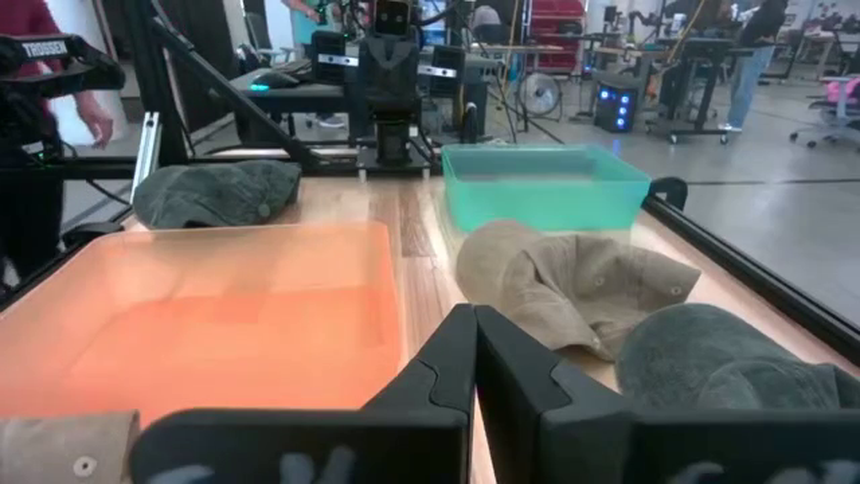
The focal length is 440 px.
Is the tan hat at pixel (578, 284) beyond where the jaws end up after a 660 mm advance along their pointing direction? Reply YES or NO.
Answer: NO
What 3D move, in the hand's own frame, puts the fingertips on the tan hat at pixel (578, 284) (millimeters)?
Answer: Shift 129 mm right, 124 mm down and 278 mm forward.
